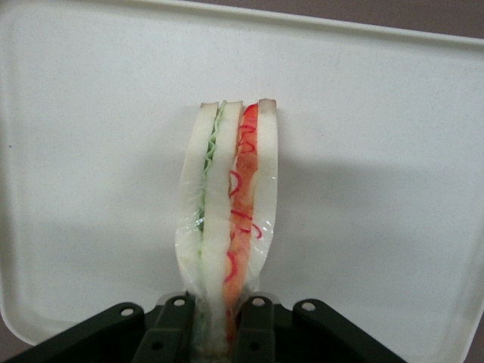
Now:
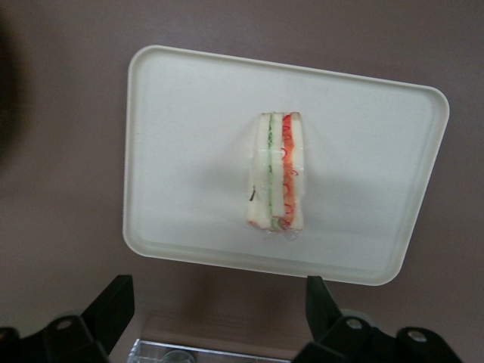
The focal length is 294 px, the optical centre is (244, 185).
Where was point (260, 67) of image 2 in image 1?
[215, 21]
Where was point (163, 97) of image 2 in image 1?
[47, 81]
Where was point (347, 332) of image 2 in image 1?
on the gripper
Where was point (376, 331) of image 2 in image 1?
on the gripper
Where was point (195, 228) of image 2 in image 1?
[125, 298]
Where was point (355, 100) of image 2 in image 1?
[390, 76]
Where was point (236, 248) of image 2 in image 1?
hidden
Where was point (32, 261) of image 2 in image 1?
out of view
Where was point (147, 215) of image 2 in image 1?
[44, 279]
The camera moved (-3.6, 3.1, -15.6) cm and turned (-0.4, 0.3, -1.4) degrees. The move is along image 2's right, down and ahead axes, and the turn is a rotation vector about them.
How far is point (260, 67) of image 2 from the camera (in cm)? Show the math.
Match in image 1: (215, 21)
Lens distortion: small
With the camera's turn undone = (215, 21) rotated by (0.4, -0.3, 1.4) degrees = (217, 18)
Parallax in y = 18 − 67 = -49 px
Pixels from centre = 18 − 185 = -167 px
Depth = (focal length × move down − pixels from centre × move ahead) ÷ parallax = (294 × 3.1 − (-167) × (-15.6)) ÷ (-49) = (911.4 − 2605.2) ÷ (-49) = -1693.8 ÷ (-49) = 34.6 cm
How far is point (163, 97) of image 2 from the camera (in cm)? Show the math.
Match in image 1: (47, 81)
Lens distortion: small
With the camera's turn undone = (47, 81) rotated by (0.4, -0.3, 1.4) degrees = (47, 73)
Parallax in x = 47 − 163 = -116 px
Pixels from centre = 47 − 244 = -197 px
Depth = (focal length × move right − pixels from centre × move ahead) ÷ parallax = (294 × (-3.6) − (-197) × (-15.6)) ÷ (-116) = (-1058.4 − 3073.2) ÷ (-116) = -4131.6 ÷ (-116) = 35.6 cm
